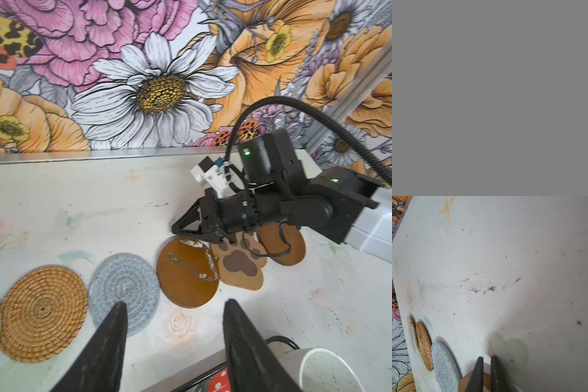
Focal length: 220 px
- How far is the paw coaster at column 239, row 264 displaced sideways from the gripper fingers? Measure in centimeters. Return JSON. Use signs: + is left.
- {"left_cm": -12.0}
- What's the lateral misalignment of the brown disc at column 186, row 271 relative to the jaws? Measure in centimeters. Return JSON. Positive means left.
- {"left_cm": -2.0}
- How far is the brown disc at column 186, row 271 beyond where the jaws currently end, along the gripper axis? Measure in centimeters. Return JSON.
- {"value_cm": 21.0}
